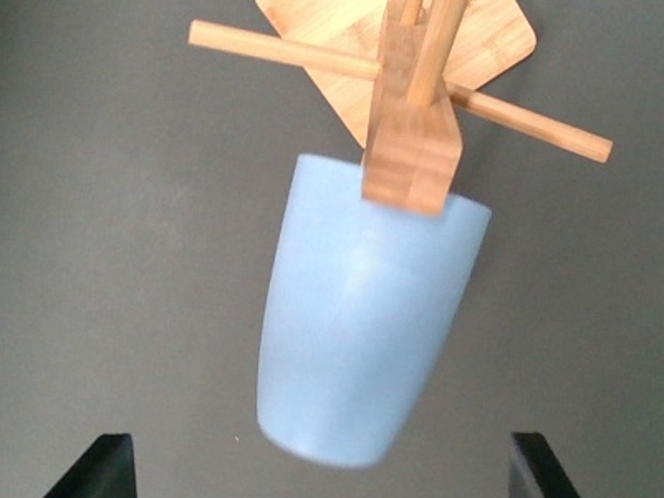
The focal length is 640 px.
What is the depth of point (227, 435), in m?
0.693
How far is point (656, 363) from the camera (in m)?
0.615
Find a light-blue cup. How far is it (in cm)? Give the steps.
Pixel: (368, 278)
Edges: (269, 292), (441, 346)
Apparent span = √((441 - 269)² + (346 - 292)²) = 180 px
Physical span ≈ 6.8 cm
Depth = focal length · physical span / apparent span = 640 · 6.8 / 180 = 24.2 cm
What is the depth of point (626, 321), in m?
0.596
